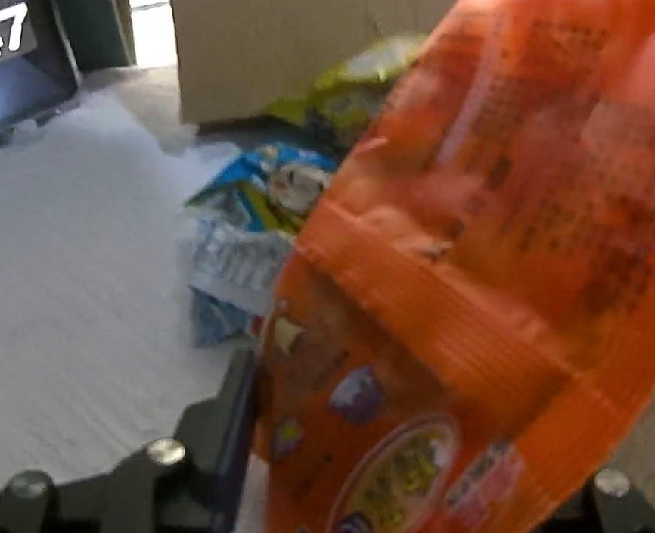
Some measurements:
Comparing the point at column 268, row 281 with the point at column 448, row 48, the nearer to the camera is the point at column 448, row 48.
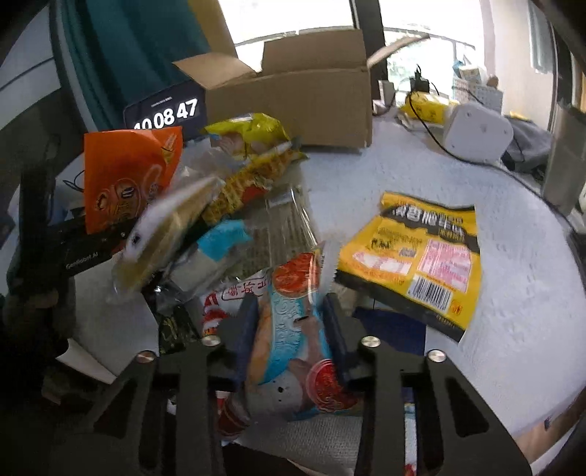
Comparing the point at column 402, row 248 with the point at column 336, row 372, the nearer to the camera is the point at column 336, row 372.
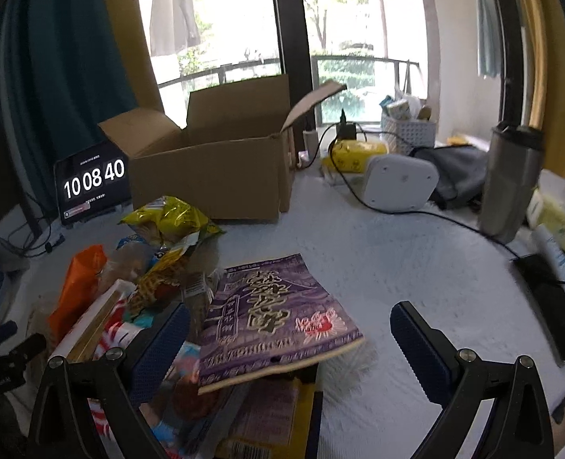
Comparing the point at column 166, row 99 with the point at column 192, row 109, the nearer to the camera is the point at column 192, row 109.
